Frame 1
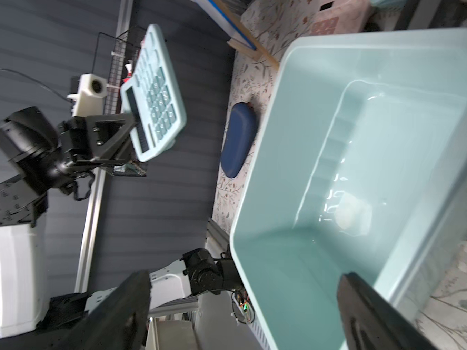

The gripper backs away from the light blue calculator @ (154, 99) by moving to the right.
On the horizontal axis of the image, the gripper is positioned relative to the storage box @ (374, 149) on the left.
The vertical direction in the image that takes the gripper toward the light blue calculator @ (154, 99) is up.
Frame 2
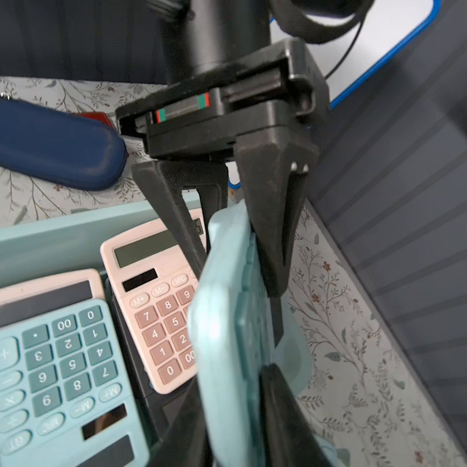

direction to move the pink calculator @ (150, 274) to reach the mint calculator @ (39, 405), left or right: left
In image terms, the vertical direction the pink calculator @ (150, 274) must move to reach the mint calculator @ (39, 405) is down.
